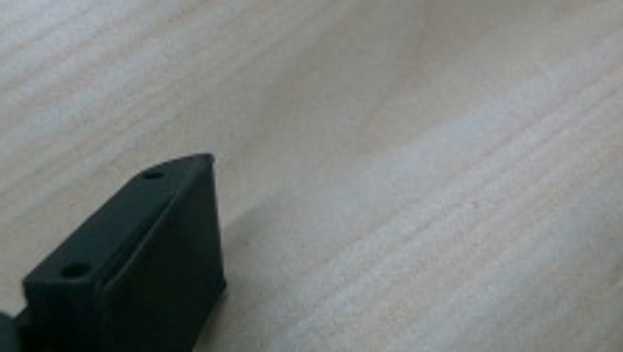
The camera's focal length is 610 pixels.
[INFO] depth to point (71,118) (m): 0.128
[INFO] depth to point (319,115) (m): 0.121
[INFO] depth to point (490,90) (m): 0.120
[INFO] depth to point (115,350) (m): 0.068
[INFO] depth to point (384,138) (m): 0.118
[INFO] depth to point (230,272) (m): 0.109
